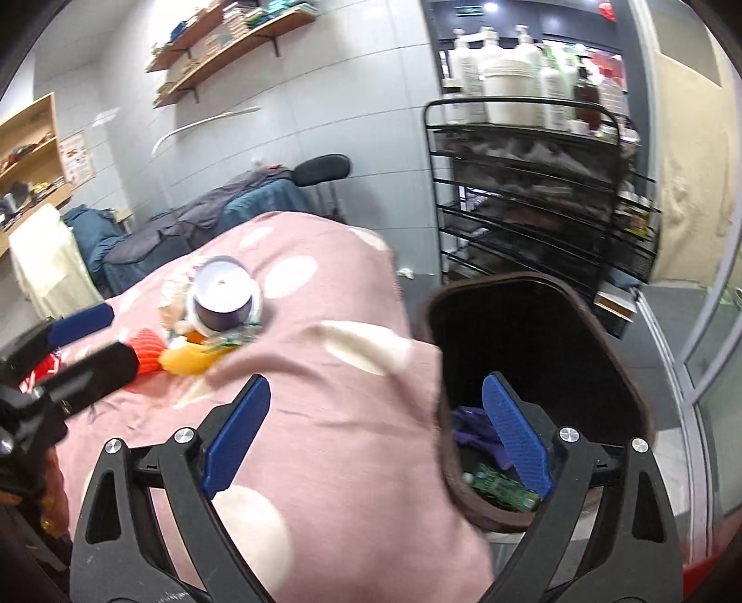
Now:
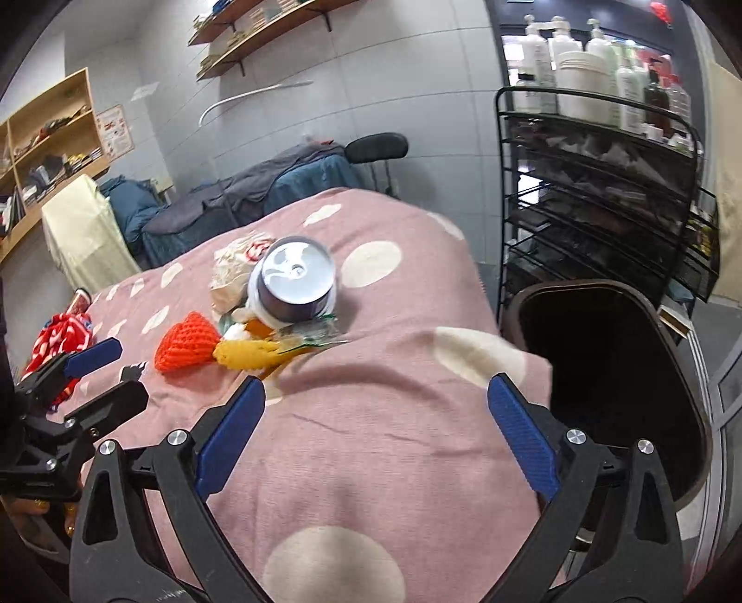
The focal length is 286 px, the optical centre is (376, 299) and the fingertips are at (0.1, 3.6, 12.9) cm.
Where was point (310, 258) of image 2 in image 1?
[232, 274]
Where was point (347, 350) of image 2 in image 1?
[254, 346]
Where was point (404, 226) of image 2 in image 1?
[322, 241]
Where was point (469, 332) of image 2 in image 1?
[354, 325]
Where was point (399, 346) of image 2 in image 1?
[292, 339]
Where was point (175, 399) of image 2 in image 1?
[130, 402]
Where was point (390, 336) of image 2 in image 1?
[289, 332]
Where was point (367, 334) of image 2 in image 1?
[274, 333]
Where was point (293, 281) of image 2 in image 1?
[217, 294]
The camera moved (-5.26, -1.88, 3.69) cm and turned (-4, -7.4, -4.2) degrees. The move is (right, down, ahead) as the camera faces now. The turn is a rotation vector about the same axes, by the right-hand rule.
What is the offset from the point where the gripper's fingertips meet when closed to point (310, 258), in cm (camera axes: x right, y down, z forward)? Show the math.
In image 1: (232, 274)
Lens distortion: too large to triangulate
Depth ≈ 24.4 cm
Right of the camera ≈ -5.8 cm
Down from the camera ≈ -3.6 cm
Offset = (right, down, depth) − fingertips = (-5.8, -3.6, 24.4) − (0.1, 3.6, 12.9) = (-5.9, -7.2, 11.5) cm
Between the fingers? no
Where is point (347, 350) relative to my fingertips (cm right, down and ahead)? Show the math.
In image 1: (254, 346)
Lens distortion: too large to triangulate
Depth ≈ 19.3 cm
Right of the camera = (x − centre x) × depth ÷ focal length = (347 − 376) × 19.3 ÷ 286 = -2.0 cm
Down from the camera = (y − centre y) × depth ÷ focal length = (350 − 299) × 19.3 ÷ 286 = 3.4 cm
Offset = (right, down, depth) − fingertips = (-2.0, 3.4, 19.3) − (0.1, 3.6, 12.9) = (-2.1, -0.2, 6.4) cm
Between the fingers? no
